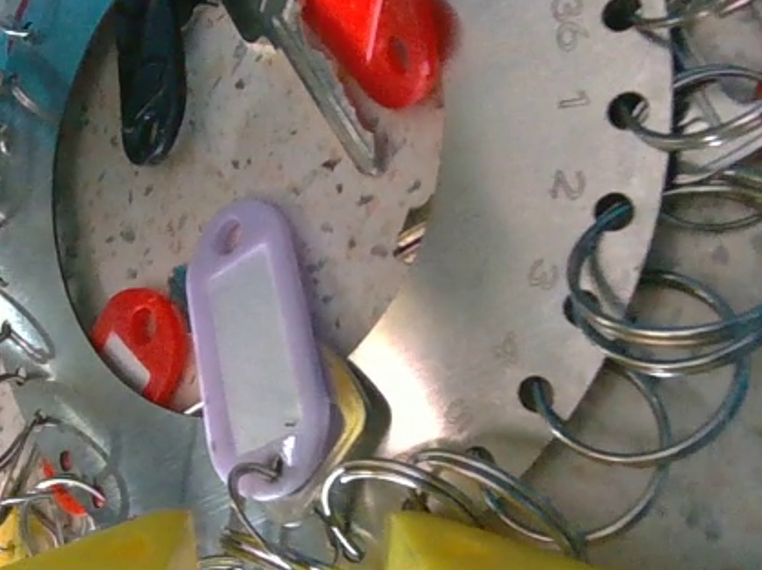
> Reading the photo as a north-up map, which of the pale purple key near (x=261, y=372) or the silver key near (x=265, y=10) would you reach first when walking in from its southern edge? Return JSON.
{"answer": "the pale purple key"}
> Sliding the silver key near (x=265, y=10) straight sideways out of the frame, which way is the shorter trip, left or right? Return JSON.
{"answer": "left"}
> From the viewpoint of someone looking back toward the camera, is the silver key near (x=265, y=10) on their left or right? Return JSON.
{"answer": "right"}
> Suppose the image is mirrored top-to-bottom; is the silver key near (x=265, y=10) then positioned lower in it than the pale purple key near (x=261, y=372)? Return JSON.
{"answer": "yes"}
